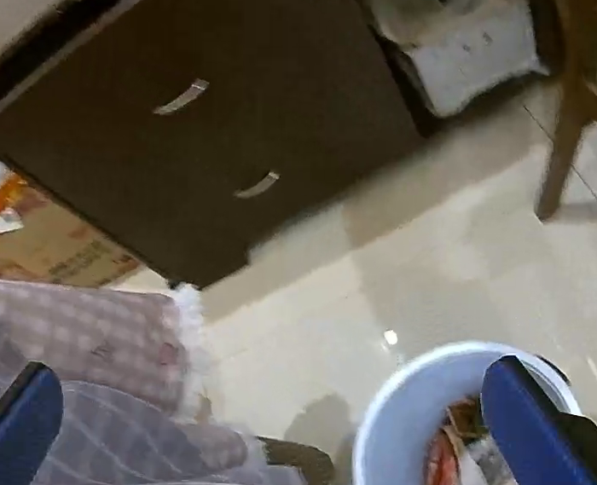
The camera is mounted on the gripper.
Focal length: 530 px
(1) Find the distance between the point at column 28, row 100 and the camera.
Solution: 63 cm
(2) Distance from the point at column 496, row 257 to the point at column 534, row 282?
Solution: 8 cm
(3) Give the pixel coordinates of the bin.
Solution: column 386, row 463
